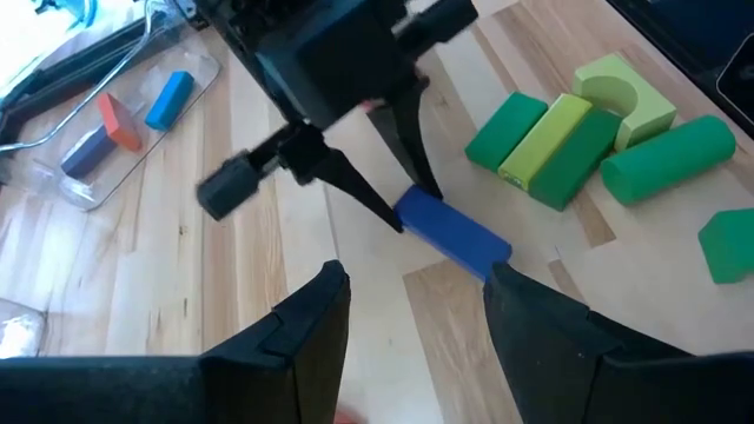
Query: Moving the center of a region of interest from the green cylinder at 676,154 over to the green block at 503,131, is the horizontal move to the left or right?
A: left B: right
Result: A
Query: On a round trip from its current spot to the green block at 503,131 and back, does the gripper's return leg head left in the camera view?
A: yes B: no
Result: A
